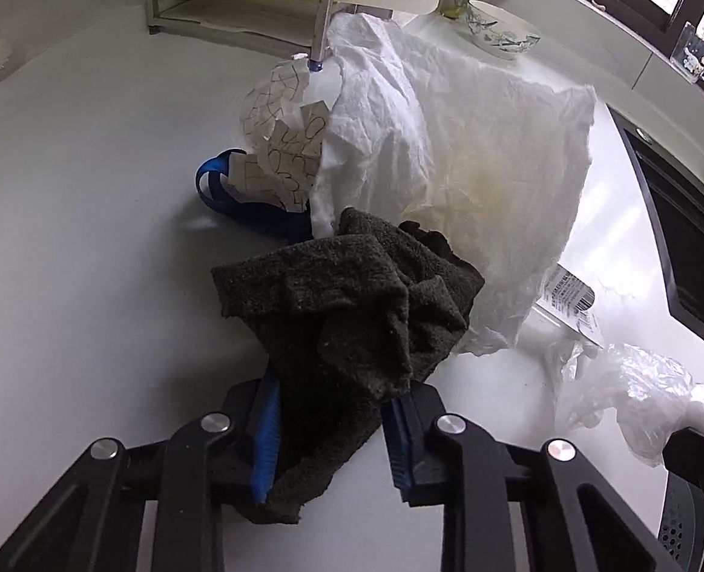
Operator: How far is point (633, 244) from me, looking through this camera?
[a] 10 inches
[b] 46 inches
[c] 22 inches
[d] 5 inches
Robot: a
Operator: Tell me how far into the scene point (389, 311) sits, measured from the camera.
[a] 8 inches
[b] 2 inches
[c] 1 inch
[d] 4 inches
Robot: d
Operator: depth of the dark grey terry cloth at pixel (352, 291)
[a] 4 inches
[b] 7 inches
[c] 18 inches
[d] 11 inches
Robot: a
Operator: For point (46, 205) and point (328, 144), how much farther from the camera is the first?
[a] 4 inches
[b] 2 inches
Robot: b
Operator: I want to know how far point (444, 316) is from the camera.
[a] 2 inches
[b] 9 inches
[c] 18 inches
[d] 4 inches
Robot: d
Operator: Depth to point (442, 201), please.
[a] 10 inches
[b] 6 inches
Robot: b
